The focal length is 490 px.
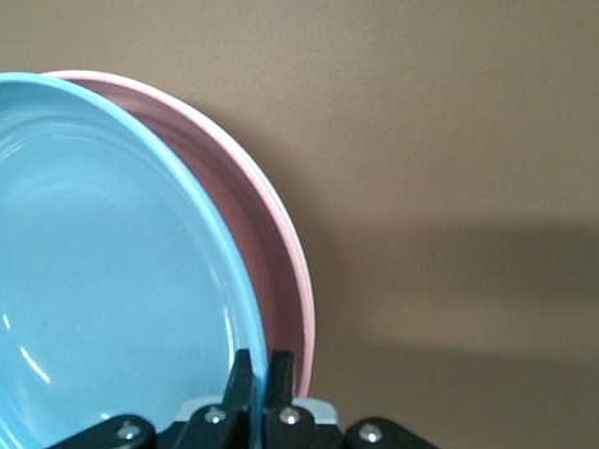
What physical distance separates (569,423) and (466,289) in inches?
2.73

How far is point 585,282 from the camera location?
19.5cm

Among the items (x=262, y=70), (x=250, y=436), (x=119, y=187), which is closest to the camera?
(x=250, y=436)

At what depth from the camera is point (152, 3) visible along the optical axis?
0.219 metres

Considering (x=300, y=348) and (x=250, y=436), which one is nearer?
(x=250, y=436)

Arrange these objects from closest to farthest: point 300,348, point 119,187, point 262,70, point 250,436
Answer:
point 250,436 → point 119,187 → point 300,348 → point 262,70

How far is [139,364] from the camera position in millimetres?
186

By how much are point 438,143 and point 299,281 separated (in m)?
0.080

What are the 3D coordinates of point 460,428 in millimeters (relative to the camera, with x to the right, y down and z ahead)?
(70, 89, 216)

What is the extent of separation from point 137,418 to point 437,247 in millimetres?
136

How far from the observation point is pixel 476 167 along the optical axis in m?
0.198

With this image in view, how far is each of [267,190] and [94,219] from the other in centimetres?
6.4

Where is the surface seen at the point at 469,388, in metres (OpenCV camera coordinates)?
(0.073, 0.071, 0.212)

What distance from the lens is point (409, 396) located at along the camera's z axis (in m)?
0.219

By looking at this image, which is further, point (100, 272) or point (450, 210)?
point (450, 210)

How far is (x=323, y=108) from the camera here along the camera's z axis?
0.209 m

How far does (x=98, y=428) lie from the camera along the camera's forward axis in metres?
0.113

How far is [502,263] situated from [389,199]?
5.3 centimetres

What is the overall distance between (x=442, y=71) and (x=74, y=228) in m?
0.156

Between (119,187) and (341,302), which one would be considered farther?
(341,302)

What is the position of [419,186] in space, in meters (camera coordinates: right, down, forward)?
(0.050, -0.016, 0.204)

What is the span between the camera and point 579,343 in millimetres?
199

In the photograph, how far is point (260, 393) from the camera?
0.143 metres
